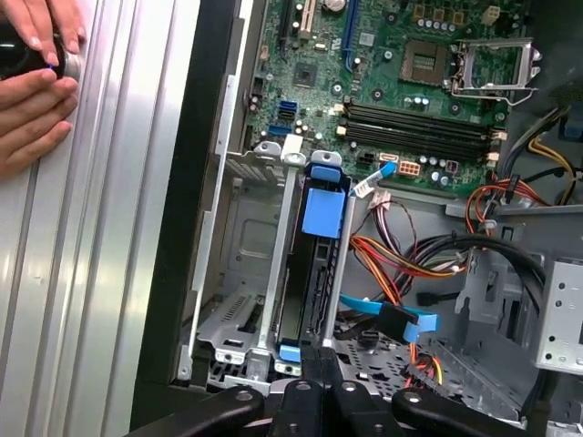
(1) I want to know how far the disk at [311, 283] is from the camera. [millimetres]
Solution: The camera is 211 millimetres from the disk at [311, 283].
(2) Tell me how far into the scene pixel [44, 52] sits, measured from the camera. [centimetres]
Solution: Depth: 32.7 centimetres.
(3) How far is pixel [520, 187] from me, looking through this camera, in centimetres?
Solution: Depth: 30.4 centimetres.
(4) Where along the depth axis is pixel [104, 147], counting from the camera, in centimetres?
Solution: Maybe 36.9 centimetres.
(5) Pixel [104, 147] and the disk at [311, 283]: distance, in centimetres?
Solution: roughly 28.3 centimetres
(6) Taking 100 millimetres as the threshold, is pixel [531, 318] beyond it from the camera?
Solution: yep
